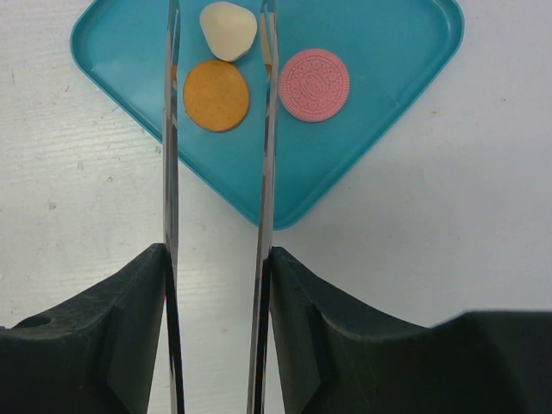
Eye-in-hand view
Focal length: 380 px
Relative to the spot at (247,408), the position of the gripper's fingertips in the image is higher.
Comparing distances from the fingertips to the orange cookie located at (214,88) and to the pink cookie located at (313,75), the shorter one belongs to the orange cookie.
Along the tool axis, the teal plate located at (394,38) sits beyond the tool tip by 6.0 inches.
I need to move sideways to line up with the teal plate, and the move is 4.4 inches right.
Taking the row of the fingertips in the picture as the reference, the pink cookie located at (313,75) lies above it.
